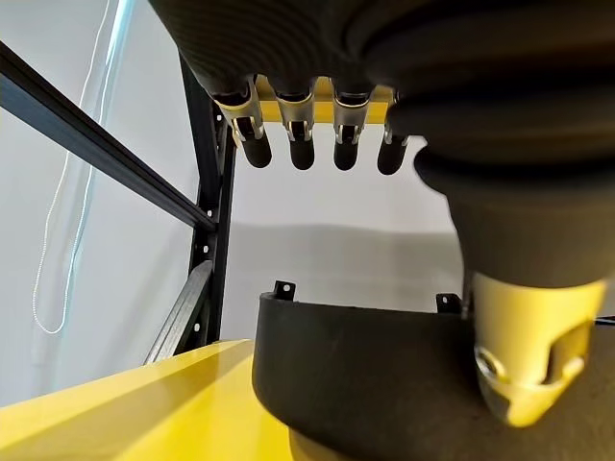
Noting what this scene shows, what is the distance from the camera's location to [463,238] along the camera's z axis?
6.6 cm

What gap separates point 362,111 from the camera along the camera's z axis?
6.46 inches

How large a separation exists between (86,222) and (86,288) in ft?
0.520

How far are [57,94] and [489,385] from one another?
271 millimetres

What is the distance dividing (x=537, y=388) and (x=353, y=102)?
14.2 cm

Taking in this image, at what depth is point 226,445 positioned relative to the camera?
136 millimetres

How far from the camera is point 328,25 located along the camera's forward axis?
6.1 cm

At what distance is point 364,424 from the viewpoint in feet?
0.313

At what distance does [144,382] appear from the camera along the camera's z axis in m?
0.186

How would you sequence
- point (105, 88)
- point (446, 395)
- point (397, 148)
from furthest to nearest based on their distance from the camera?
point (105, 88), point (397, 148), point (446, 395)

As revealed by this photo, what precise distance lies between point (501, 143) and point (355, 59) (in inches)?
1.43

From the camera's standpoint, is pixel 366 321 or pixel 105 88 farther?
pixel 105 88

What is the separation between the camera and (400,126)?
6.4 centimetres

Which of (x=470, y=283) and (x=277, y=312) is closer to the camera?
(x=470, y=283)

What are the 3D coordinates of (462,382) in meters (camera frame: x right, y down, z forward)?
(0.042, 0.038, 0.085)

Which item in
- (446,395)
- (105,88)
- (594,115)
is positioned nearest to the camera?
(594,115)

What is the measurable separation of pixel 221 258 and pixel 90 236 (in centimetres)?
46.5

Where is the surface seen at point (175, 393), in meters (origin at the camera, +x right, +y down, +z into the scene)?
(-0.083, 0.086, 0.180)

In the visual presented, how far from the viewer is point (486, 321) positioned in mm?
72

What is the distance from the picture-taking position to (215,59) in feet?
0.264

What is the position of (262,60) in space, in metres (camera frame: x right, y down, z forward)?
(-0.013, -0.048, 0.076)

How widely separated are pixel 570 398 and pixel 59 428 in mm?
183
